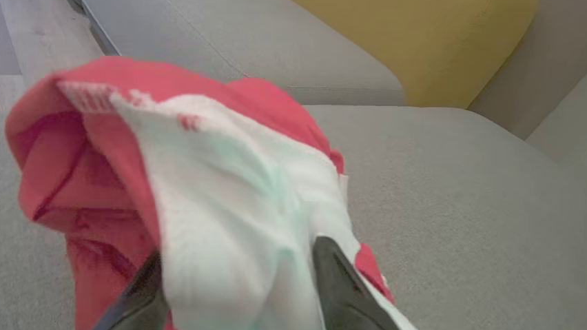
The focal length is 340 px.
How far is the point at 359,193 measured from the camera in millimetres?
399

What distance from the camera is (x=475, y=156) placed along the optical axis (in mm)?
612

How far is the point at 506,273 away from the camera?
15.21 inches

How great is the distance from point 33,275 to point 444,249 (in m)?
0.371

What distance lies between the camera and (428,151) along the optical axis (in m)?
0.559

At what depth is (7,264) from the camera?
0.194 meters

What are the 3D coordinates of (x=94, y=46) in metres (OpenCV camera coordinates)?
(-0.762, -0.458, 1.249)

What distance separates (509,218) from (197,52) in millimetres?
609

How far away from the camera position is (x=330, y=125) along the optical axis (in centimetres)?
50.8

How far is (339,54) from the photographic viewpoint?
2.729 ft

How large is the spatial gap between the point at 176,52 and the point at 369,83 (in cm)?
43.7

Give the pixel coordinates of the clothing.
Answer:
(78, 173)

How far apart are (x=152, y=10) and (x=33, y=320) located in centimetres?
86.2

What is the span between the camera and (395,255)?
340 millimetres

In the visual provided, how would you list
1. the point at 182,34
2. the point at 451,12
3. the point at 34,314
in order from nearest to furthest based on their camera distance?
the point at 34,314 → the point at 182,34 → the point at 451,12

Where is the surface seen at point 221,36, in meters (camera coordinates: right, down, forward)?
(-0.149, -0.262, 0.709)

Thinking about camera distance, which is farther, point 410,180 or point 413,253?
point 410,180

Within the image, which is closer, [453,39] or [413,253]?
[413,253]

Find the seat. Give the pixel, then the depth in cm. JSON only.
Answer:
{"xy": [491, 235], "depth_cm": 43.4}
